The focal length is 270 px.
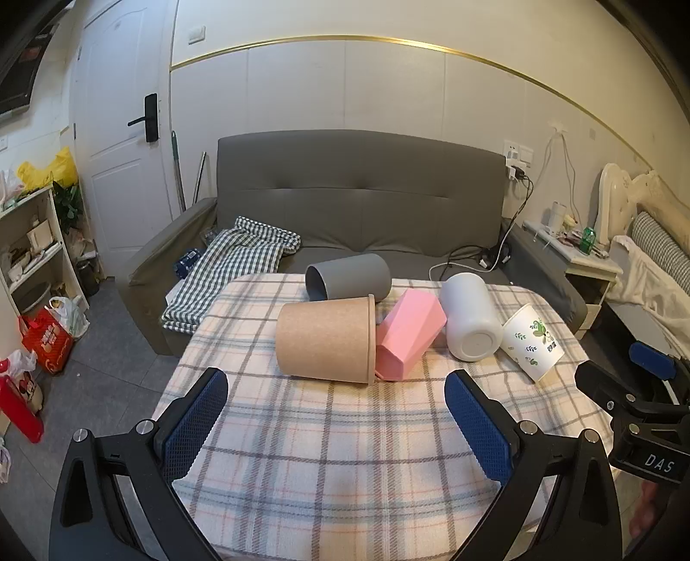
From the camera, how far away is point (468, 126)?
824 mm

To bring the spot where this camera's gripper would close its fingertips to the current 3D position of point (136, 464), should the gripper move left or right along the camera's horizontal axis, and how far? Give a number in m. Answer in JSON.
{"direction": "left", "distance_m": 0.052}

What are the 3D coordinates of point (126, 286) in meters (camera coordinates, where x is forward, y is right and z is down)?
(0.576, -0.585, -0.024)

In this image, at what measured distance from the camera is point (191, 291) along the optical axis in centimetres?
68.5

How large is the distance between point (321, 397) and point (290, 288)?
0.659 feet

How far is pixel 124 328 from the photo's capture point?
1019 millimetres

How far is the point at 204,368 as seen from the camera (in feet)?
0.878

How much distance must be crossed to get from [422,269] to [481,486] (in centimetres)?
78.4

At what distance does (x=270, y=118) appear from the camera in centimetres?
87.1

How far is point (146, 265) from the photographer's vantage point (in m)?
0.639

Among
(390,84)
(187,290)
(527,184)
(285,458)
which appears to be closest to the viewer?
(285,458)

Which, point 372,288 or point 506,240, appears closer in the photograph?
point 372,288

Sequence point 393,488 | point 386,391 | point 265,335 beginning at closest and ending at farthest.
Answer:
point 393,488 < point 386,391 < point 265,335

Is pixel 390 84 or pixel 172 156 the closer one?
pixel 390 84

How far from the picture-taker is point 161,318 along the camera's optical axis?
623mm

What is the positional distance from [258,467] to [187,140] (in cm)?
126.4

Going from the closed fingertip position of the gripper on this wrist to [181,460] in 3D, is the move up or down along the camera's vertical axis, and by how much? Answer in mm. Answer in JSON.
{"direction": "down", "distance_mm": 17}

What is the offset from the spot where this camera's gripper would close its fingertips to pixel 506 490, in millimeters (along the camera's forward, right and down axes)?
(-90, 42, 13)

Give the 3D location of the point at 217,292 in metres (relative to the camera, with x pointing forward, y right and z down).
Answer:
(0.686, -0.325, -0.007)

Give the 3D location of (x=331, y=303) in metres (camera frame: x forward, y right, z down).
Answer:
(0.248, -0.003, 0.008)

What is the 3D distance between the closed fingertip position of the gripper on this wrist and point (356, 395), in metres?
0.141

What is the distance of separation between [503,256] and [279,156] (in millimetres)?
945

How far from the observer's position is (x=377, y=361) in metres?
0.259

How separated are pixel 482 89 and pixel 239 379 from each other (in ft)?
4.112

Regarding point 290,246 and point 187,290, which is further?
point 290,246

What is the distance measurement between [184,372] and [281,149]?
863 millimetres

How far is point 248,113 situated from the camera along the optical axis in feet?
2.805
